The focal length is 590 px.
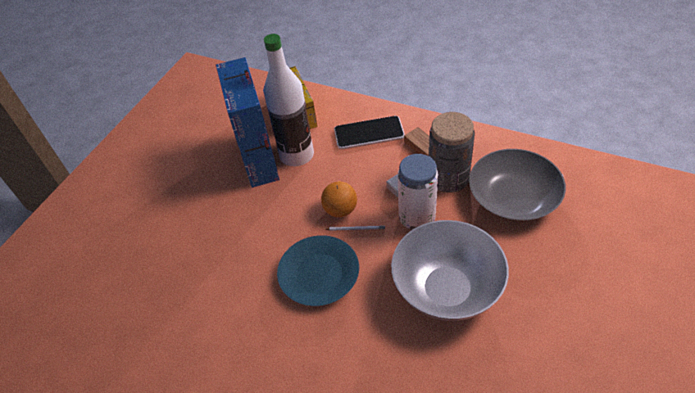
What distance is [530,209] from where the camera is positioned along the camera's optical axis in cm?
114.5

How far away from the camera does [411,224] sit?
112.5 cm

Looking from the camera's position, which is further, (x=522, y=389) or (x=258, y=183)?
(x=258, y=183)

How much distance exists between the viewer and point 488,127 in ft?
4.27

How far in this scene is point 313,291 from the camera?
106.9 centimetres

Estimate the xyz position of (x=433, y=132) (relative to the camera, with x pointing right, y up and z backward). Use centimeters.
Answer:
(16.0, 11.9, -109.5)

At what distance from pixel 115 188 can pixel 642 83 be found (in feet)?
7.27

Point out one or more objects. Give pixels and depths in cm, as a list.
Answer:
- box [247, 121]: 110.8 cm
- bottle [286, 107]: 114.4 cm
- phone [369, 132]: 130.9 cm
- jar [451, 150]: 109.2 cm

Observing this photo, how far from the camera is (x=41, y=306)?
110.1cm

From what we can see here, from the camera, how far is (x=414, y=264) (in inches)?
42.11

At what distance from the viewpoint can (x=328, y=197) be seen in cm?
113.5

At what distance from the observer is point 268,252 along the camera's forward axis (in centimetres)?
113.7

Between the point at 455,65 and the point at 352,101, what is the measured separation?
1.46 metres

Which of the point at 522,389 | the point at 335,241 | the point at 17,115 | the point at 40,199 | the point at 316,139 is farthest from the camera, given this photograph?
the point at 40,199

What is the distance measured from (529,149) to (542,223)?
0.19 meters

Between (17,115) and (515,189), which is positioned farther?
(17,115)

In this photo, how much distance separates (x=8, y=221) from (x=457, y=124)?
1.99 meters

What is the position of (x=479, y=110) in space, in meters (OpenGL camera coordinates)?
(0.561, 0.363, -2.512)
